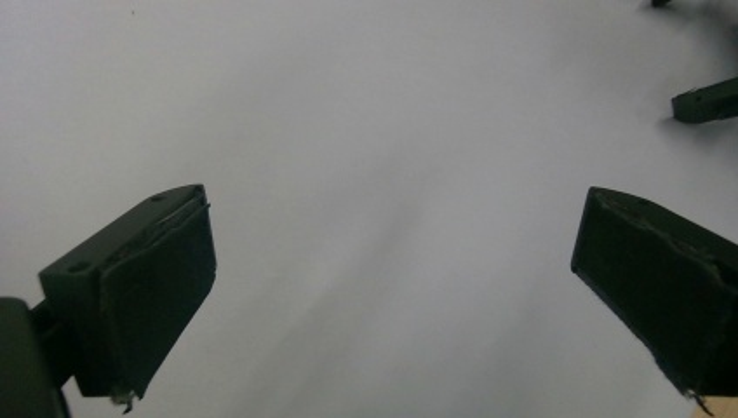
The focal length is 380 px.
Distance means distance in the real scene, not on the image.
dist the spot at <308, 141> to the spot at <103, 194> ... 0.11 metres
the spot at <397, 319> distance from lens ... 0.18 metres
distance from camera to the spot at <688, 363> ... 0.06 metres
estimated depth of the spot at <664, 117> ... 0.23 metres
